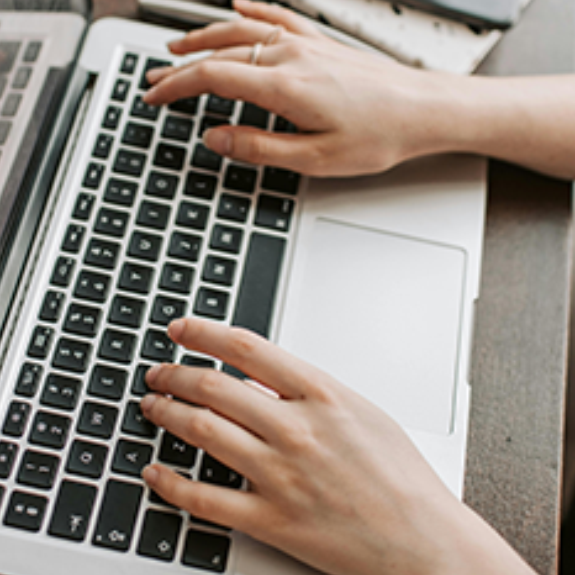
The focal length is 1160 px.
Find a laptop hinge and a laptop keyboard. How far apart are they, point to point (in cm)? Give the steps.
Laptop hinge: pixel (16, 277), depth ≈ 55.5 cm
Laptop keyboard: pixel (122, 319), depth ≈ 54.6 cm
Offset across the image ≈ 5.5 cm
Depth offset = 55.5 - 54.6 = 0.9 cm
Total distance = √(offset across the image² + depth offset²) = √(5.5² + 0.9²) = 5.6 cm
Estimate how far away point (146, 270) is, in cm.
56.4
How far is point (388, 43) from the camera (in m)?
0.665
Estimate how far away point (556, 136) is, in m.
0.616
